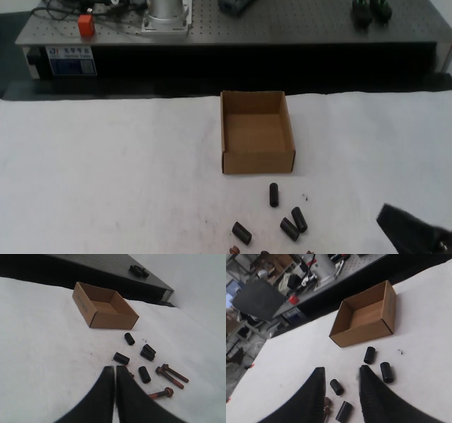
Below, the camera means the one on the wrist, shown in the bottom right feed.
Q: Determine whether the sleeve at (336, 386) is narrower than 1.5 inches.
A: yes
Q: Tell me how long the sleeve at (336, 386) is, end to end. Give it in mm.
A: Approximately 35 millimetres.
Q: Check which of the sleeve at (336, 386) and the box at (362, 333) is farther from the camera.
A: The box is the farther one.
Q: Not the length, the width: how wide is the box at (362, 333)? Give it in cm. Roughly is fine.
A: It measures about 16 centimetres.
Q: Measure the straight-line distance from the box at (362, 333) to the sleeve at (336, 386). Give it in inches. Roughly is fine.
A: My estimate is 5 inches.
